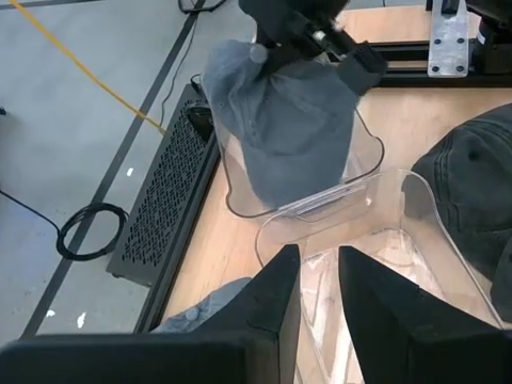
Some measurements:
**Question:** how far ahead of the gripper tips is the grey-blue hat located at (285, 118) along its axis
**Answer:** 26 cm forward.

